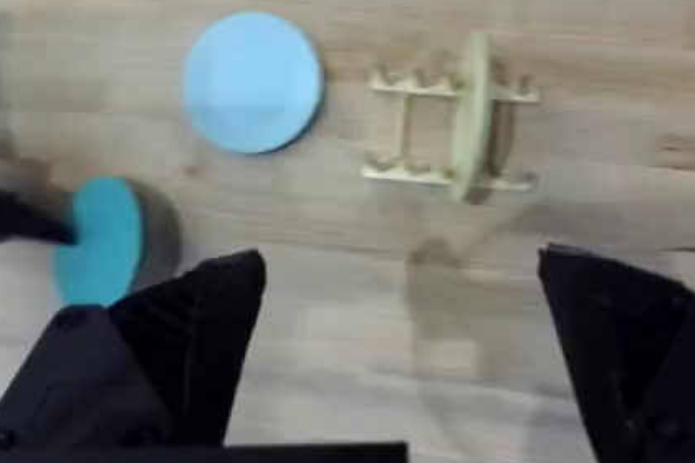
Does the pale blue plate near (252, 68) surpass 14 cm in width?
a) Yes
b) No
b) No

